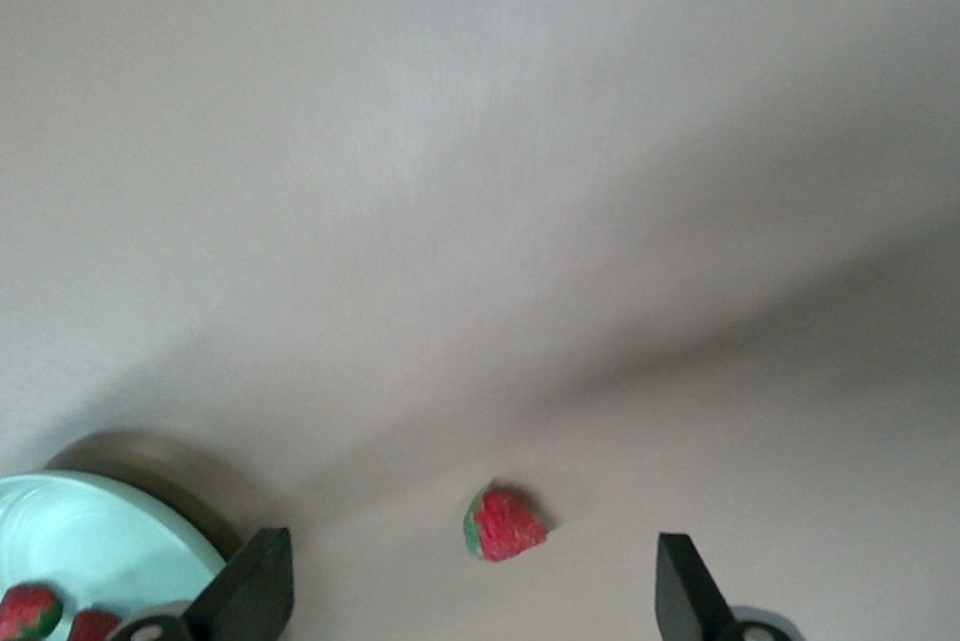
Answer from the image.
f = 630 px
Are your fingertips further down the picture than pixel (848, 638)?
No.

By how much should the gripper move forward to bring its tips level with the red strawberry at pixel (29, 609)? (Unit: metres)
0.199 metres ahead.

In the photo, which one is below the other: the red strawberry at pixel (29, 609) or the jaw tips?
The red strawberry at pixel (29, 609) appears below the jaw tips in the photo.

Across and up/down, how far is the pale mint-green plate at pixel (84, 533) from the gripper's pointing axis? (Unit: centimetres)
You'd move 24.8 centimetres left and 9.3 centimetres down.

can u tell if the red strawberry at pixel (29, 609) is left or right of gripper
My answer: left.

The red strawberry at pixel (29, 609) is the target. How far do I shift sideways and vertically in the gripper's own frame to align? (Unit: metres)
Move the gripper 0.284 metres left and 0.141 metres down.

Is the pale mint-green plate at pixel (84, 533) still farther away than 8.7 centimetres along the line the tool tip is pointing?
yes

